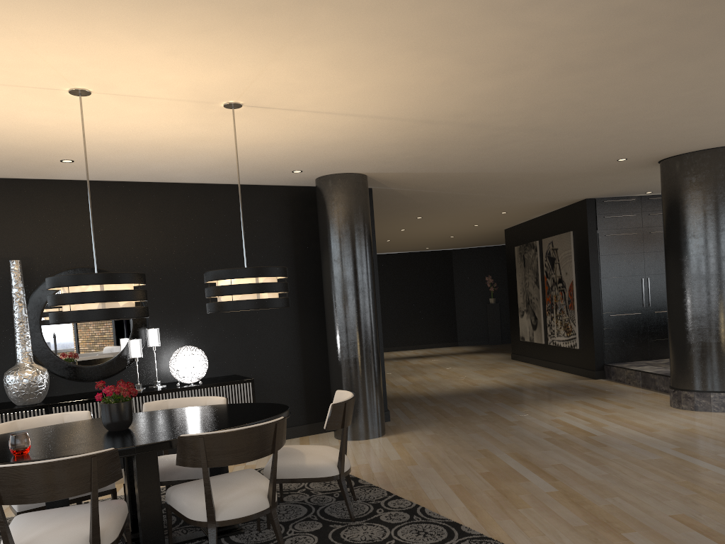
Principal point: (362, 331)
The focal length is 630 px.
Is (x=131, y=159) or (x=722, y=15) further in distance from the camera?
(x=131, y=159)

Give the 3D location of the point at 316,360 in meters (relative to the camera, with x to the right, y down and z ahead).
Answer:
(-0.51, 0.31, 6.93)

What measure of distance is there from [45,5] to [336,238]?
3934 millimetres

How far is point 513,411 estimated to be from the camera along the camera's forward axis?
7.44 meters

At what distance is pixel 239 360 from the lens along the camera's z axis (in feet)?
21.4

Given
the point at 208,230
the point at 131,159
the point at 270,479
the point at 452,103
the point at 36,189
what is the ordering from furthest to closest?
the point at 208,230 → the point at 36,189 → the point at 131,159 → the point at 452,103 → the point at 270,479

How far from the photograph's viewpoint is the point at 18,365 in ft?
17.0

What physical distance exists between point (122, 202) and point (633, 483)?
5044 millimetres

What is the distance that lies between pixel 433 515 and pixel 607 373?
248 inches

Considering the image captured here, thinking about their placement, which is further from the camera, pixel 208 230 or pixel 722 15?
pixel 208 230

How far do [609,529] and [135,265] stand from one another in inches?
185

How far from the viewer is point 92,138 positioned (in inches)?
178

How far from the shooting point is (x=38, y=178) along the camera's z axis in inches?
221

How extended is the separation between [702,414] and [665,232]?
1.99 m

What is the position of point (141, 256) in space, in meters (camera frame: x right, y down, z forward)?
(-2.14, -0.73, 6.05)

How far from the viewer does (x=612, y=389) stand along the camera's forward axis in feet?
27.9

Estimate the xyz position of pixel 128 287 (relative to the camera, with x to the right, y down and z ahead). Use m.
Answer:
(-1.35, -0.25, 3.60)

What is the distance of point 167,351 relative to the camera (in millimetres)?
6172

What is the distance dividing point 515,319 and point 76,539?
429 inches

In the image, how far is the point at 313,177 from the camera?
21.1 feet

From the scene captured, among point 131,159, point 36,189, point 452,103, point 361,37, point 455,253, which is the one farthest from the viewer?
point 455,253

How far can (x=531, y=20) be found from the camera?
10.1 feet

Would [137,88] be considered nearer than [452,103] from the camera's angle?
Yes
